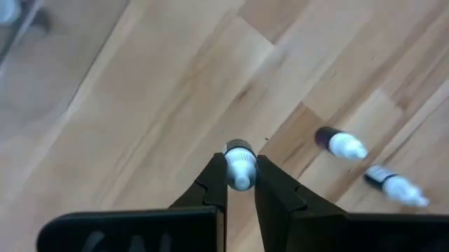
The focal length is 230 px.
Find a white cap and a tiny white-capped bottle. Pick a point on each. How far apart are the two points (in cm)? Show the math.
White cap: at (346, 147), depth ≈ 15.3 cm
Tiny white-capped bottle: at (396, 186), depth ≈ 16.9 cm
Difference across the image ≈ 5.6 cm
Depth difference = 16.9 − 15.3 = 1.6 cm
Straight-line distance = √(difference across the image² + depth difference²) = √(5.6² + 1.6²) = 5.8 cm
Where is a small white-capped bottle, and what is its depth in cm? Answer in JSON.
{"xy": [237, 150], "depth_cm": 11.0}
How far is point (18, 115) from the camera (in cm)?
16.8
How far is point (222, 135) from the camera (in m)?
0.183
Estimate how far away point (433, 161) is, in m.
0.204
